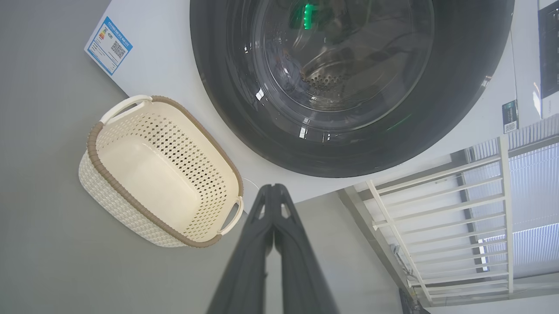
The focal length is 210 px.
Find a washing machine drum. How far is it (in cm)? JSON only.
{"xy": [344, 79], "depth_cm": 41.7}
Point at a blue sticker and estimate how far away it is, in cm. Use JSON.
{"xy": [109, 48], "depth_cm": 42.6}
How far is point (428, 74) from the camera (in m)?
0.339
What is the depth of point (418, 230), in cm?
146.4
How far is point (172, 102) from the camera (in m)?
0.444
